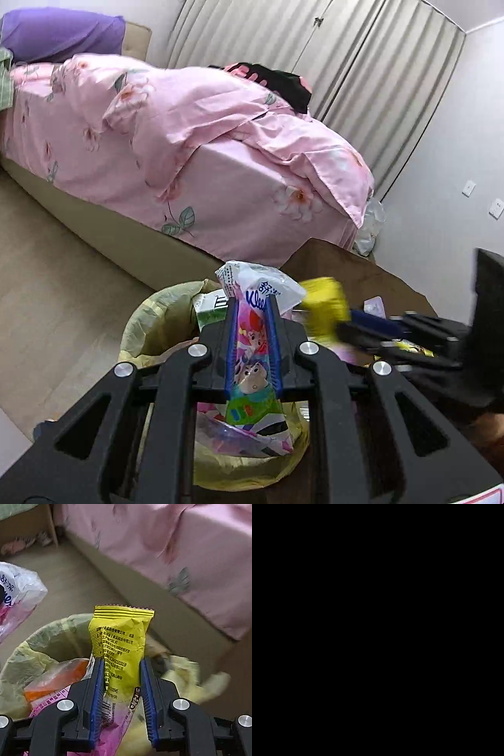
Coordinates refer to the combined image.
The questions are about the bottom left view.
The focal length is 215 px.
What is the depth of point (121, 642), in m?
0.124
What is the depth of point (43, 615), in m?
1.061
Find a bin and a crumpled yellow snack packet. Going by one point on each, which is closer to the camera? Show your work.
Bin: pixel (38, 652), depth ≈ 27.9 cm
Crumpled yellow snack packet: pixel (119, 642), depth ≈ 12.4 cm
Comparison: 12.4 < 27.9
Answer: crumpled yellow snack packet
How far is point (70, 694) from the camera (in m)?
0.088
